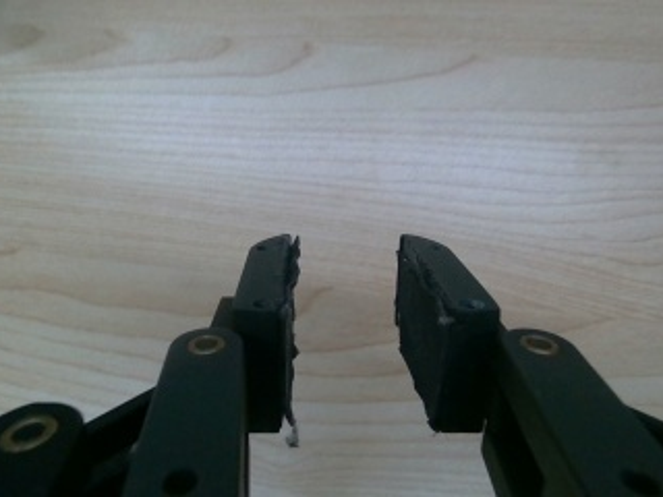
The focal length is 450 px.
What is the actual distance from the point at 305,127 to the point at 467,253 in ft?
0.265

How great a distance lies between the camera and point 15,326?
0.187 metres

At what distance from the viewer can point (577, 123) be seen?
6.92 inches

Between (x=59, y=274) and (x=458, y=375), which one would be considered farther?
(x=59, y=274)

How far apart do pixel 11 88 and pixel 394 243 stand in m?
0.175

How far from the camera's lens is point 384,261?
0.179 m

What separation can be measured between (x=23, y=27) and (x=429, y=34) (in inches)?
6.70

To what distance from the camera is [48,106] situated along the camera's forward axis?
18.5 centimetres

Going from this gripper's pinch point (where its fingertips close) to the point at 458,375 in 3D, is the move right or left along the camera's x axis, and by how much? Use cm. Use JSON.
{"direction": "right", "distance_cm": 1.8}

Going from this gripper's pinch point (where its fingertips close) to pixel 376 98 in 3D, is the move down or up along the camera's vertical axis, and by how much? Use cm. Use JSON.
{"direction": "up", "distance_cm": 6.6}

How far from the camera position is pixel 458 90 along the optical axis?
0.178 m

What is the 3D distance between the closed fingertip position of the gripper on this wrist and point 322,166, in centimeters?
7.8

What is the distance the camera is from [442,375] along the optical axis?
7.7 centimetres

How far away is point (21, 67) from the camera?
0.607 ft

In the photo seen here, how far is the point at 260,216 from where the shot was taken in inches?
7.14

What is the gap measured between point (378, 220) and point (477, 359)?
10.7cm

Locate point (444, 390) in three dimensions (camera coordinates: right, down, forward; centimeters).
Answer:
(1.9, 2.4, 7.8)

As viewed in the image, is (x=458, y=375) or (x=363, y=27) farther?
(x=363, y=27)

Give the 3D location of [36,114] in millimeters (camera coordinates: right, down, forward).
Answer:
(-126, -57, 185)

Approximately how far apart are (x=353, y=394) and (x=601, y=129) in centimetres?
14.0

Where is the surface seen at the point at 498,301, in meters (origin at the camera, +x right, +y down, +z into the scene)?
(0.065, 0.021, 0.178)

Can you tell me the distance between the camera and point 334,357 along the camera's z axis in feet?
0.593

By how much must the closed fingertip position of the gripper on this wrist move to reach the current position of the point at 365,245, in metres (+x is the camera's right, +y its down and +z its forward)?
(0.010, -0.008, 0.067)

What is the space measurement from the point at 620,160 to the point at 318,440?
16.0 cm
